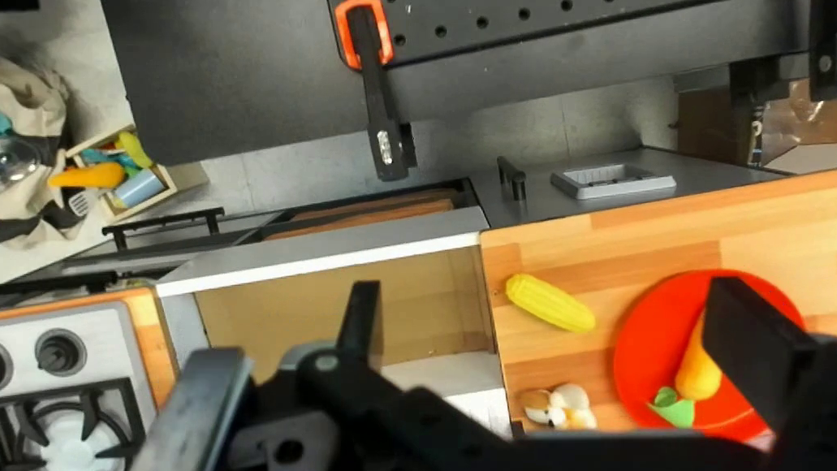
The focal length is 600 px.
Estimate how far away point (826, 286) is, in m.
0.583
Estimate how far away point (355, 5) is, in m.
0.353
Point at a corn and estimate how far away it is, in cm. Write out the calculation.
Position in the image: (532, 293)
Edges: (506, 282), (594, 326)
Apparent size = sqrt((594 - 506)^2 + (326 - 282)^2) = 98 px
True size: about 9.5 cm
Distance = focal length * true size / apparent size = 600 * 9.5 / 98 = 58.2 cm
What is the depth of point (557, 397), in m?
0.591
